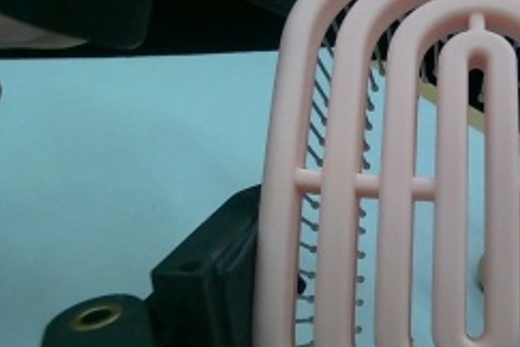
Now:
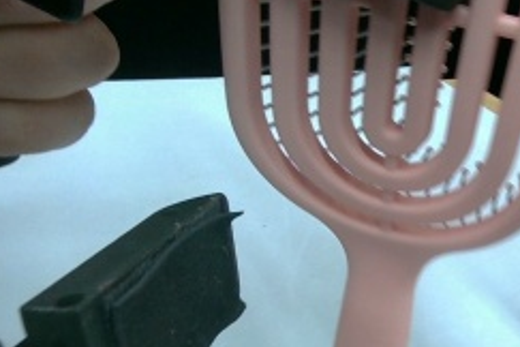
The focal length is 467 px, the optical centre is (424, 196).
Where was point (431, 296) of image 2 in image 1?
hidden
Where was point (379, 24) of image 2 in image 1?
moved
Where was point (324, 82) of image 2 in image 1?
moved
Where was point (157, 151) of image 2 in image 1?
[32, 134]
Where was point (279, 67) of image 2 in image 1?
moved
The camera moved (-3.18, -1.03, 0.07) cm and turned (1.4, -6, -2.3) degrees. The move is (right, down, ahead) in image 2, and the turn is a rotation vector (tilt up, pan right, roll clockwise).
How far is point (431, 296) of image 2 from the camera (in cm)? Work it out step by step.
Match in image 1: hidden, so can't triangulate
Estimated depth ≈ 26.7 cm
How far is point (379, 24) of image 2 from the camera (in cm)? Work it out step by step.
Match in image 1: it moved, so can't triangulate
Estimated depth ≈ 9.2 cm
